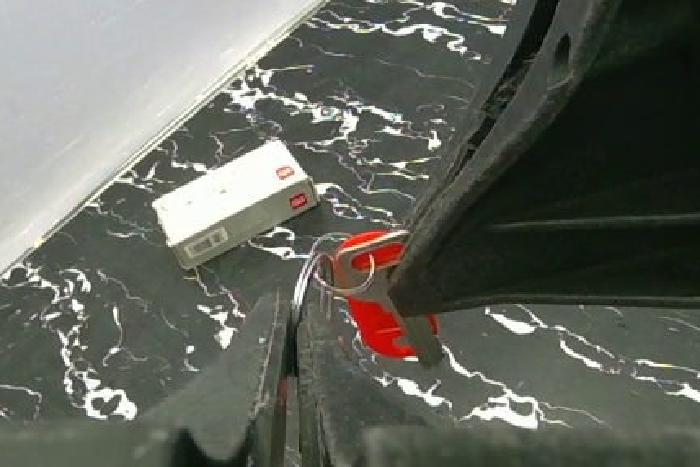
**Question:** Looking at the frame, which way is the red key from the white rectangular box at (234, 204), up or down?
A: down
B: up
**Answer:** A: down

**Question:** Horizontally in the photo, is the path from the red key to the white rectangular box at (234, 204) to the right or to the left?
A: left
B: right
**Answer:** A: left

**Question:** Seen from the camera, does the red key have to move closer or farther to get over to the white rectangular box at (234, 204)?
A: farther
B: closer
**Answer:** A: farther

**Question:** Assess: is the white rectangular box at (234, 204) too wide for a finger spread of 2.9 centimeters?
A: No
B: Yes
**Answer:** B: Yes

